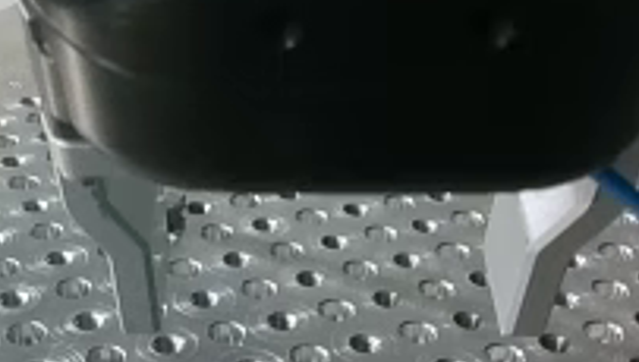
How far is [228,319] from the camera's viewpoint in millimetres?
220

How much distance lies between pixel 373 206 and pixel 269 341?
0.234 ft

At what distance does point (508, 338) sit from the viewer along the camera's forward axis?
0.224 m

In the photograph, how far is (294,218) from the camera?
0.866ft

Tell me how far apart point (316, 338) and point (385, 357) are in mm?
16

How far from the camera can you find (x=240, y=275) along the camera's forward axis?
236 millimetres

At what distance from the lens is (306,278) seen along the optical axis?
23.8 cm

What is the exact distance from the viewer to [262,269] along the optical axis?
24.0 centimetres

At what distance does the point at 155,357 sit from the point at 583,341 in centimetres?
9.9

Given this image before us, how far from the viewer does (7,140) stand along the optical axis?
0.291 meters

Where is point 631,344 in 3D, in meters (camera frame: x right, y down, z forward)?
(0.072, 0.038, 0.226)

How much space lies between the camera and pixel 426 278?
24.3 centimetres

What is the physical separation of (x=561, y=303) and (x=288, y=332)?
2.75 inches

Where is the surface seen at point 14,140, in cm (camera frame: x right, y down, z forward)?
(-9.4, -1.3, 29.2)

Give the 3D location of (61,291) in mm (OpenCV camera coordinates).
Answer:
(-61, 26, 223)

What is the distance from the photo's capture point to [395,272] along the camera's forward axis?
24.4 cm

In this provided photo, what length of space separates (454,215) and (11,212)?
4.83 inches
